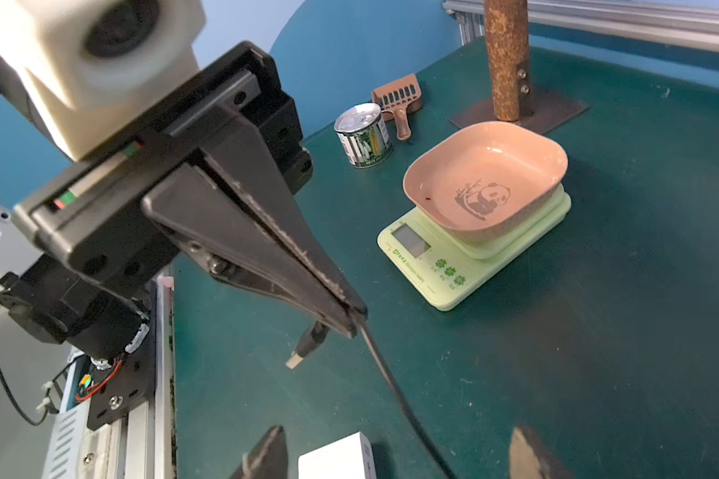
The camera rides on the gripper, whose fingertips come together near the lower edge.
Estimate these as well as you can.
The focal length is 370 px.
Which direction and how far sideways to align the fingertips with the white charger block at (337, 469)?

That's 4.1 centimetres left.

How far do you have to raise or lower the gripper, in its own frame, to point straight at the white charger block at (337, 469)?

It's 17.7 centimetres down in the gripper's frame.

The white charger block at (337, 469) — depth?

Maybe 27.7 centimetres.

